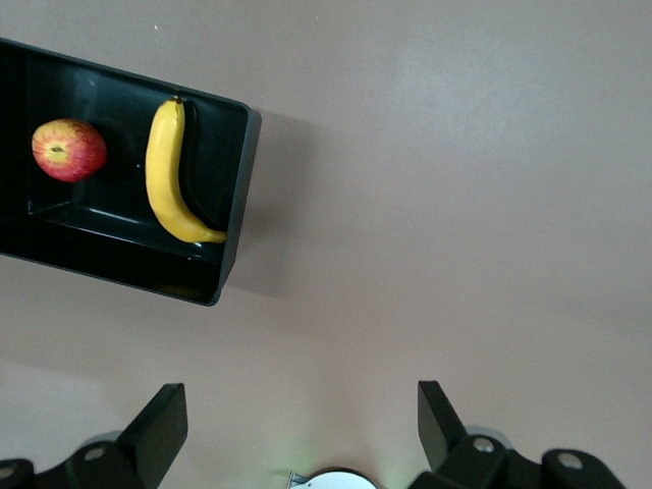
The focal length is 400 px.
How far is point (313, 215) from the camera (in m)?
0.536
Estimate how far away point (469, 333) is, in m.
0.579
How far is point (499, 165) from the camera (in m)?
0.502
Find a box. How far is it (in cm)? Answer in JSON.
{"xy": [232, 209], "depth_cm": 43.6}
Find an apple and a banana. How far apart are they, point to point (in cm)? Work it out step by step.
Apple: at (67, 150), depth: about 46.1 cm
Banana: at (168, 173), depth: about 49.2 cm
Difference across the image: about 11.0 cm
Depth difference = 49.2 - 46.1 = 3.1 cm
Straight-line distance = sqrt(difference across the image^2 + depth difference^2) = sqrt(11.0^2 + 3.1^2) = 11.4 cm
